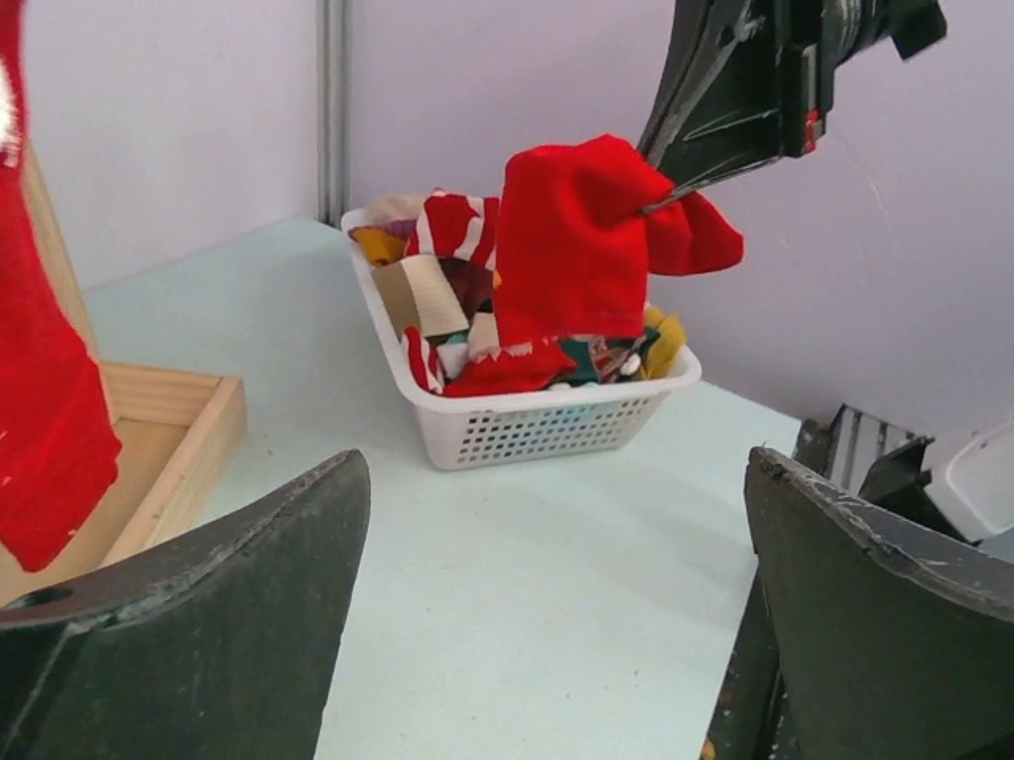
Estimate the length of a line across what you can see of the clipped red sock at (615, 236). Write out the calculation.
True size: about 9.6 cm
Edges: (610, 136), (621, 335)
Size in pixels = sqrt((621 - 610)^2 + (335 - 136)^2) = 199 px
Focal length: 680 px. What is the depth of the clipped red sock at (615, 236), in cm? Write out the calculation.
Depth = focal length * true size / size in pixels = 680 * 9.6 / 199 = 32.8 cm
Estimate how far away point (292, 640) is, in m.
0.107
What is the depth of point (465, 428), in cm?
52.7
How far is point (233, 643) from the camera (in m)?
0.088
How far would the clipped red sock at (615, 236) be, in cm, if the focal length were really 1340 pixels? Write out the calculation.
Depth = focal length * true size / size in pixels = 1340 * 9.6 / 199 = 64.6 cm
